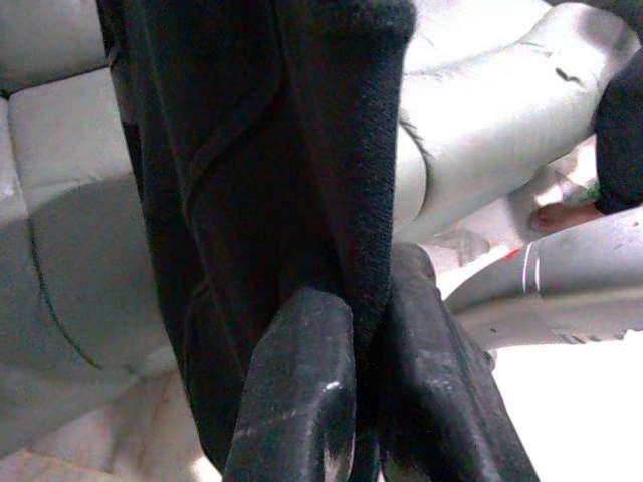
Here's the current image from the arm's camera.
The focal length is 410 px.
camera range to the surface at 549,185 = 1.086m
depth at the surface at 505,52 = 0.806m
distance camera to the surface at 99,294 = 0.458m
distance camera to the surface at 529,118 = 0.758m
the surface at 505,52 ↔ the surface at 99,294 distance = 0.832m
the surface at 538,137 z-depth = 0.785m
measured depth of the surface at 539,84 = 0.755m
